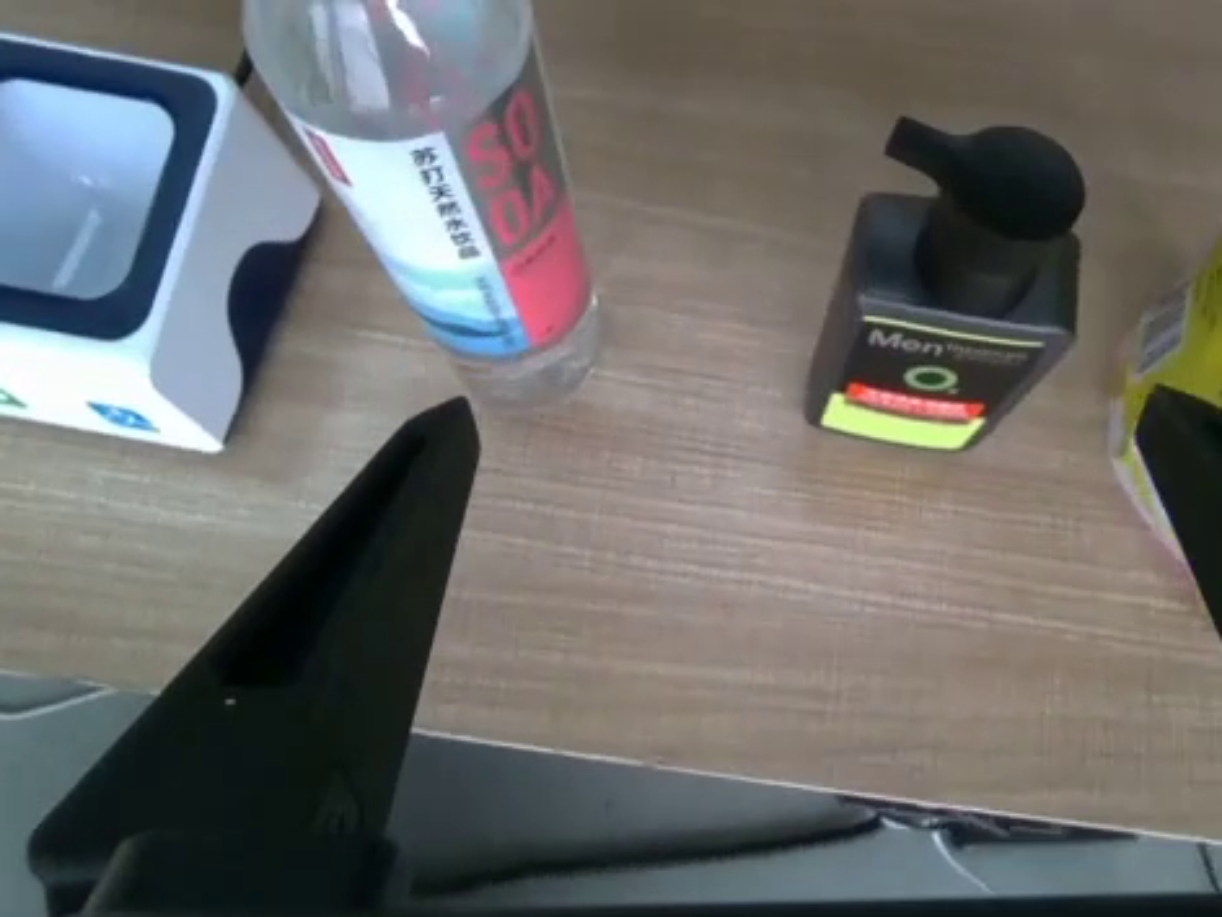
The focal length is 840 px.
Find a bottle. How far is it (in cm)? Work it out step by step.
Pixel: (956, 294)
Endpoints: (847, 255), (1075, 324)
Span in the image = √((1075 − 847)² + (324 − 255)²) = 238 px
Actual span ≈ 6.0 cm
Depth = focal length × actual span / span in the image = 840 × 6.0 / 238 = 21.2 cm
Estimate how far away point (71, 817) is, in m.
0.06
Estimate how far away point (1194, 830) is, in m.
0.27
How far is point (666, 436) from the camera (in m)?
0.31
